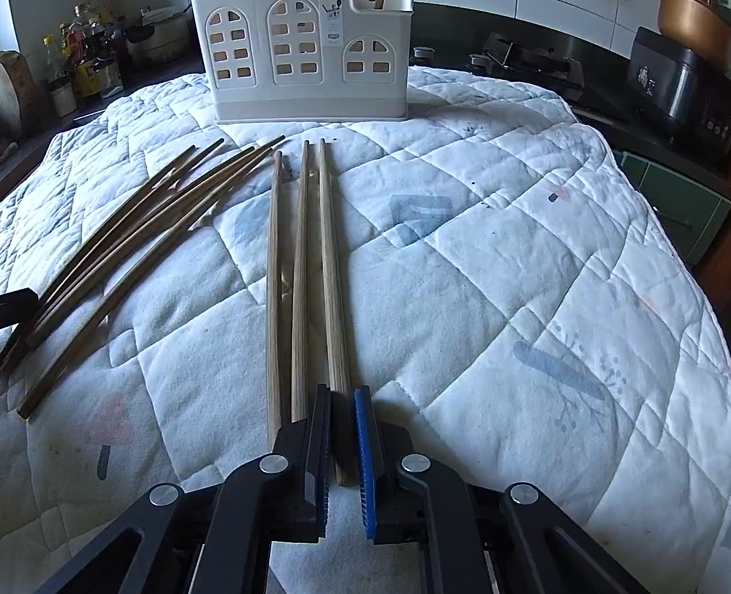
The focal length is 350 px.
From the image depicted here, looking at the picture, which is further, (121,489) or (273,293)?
(273,293)

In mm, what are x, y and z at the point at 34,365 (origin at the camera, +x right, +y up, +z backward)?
(-172, -34, -122)

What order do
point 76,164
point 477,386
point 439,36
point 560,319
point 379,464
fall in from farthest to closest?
point 439,36
point 76,164
point 560,319
point 477,386
point 379,464

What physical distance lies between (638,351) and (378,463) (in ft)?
0.49

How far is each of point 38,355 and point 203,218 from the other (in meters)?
0.13

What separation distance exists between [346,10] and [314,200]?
17.2cm

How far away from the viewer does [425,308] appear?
0.15m

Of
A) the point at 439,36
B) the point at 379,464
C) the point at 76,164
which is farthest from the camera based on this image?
the point at 439,36

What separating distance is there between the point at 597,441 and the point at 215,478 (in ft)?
0.49

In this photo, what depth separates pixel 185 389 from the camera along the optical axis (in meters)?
0.12

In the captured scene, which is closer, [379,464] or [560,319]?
[379,464]

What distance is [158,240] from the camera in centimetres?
18.3

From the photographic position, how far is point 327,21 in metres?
0.22

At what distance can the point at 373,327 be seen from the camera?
5.84 inches

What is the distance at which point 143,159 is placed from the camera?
0.26m

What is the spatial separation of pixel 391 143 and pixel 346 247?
12.9 centimetres

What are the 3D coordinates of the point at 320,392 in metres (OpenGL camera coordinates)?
(-0.015, -0.032, -0.114)

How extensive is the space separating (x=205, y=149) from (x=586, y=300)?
0.29 metres

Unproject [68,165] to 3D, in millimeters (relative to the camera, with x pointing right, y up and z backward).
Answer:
(-344, 161, -285)

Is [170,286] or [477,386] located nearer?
[477,386]

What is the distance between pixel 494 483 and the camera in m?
0.11

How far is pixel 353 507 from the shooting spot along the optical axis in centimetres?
10.1

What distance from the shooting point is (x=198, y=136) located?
27.9 cm
